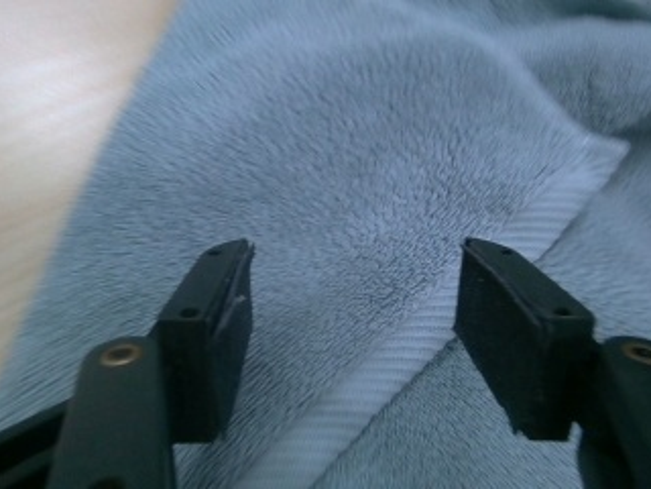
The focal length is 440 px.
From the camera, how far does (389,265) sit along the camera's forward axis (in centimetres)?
15.4

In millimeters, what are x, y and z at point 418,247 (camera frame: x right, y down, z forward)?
(34, 1, 161)

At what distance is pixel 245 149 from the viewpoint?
173mm

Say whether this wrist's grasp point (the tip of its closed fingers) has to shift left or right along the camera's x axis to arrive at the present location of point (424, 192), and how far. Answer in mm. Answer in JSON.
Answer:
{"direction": "right", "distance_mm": 31}

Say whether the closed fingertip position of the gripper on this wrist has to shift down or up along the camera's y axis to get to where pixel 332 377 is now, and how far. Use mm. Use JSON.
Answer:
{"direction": "down", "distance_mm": 31}

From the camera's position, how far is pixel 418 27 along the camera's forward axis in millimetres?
197

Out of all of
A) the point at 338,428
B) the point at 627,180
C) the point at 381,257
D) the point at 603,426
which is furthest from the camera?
the point at 627,180

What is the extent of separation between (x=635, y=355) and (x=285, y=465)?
0.248 ft

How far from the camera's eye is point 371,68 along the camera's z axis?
189 mm

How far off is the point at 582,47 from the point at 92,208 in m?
0.216

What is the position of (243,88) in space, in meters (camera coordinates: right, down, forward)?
(-0.035, -0.066, 0.184)

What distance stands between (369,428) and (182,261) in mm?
78

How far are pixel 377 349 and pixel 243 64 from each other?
0.134 meters

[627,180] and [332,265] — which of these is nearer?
[332,265]

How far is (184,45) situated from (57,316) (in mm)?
135

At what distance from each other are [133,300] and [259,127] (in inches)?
3.35

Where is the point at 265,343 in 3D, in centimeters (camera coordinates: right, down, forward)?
(-1.8, 2.9, 12.8)

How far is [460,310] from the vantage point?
0.323ft

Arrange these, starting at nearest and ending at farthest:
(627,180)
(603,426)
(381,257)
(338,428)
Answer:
(603,426) → (338,428) → (381,257) → (627,180)

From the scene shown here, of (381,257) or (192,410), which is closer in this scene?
(192,410)

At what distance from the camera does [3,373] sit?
0.108 metres

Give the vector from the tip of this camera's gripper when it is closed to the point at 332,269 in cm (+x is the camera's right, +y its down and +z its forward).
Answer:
(-0.5, 0.2, 3.8)

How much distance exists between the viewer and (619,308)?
0.175m

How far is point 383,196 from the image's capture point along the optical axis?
0.562 ft

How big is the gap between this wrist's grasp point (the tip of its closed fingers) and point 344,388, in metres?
0.035

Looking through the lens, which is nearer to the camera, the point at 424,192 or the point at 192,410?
the point at 192,410

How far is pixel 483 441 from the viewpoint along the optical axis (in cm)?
12.6
